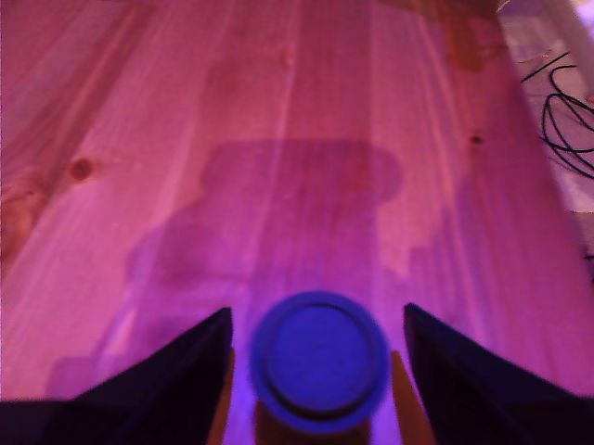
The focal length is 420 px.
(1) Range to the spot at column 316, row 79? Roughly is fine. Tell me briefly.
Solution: Estimated at 235 millimetres.
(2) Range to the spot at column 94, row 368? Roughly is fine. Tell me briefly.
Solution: Estimated at 140 millimetres.
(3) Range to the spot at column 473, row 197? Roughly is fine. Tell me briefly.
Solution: Estimated at 189 millimetres.
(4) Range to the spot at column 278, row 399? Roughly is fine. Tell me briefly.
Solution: Estimated at 101 millimetres.
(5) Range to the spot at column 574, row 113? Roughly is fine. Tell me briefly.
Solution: Estimated at 1374 millimetres.
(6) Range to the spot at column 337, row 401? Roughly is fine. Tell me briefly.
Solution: Estimated at 98 millimetres.
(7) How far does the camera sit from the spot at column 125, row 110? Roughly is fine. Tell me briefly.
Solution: About 215 millimetres.
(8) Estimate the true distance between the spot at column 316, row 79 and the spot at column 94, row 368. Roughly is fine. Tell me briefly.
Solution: roughly 179 millimetres
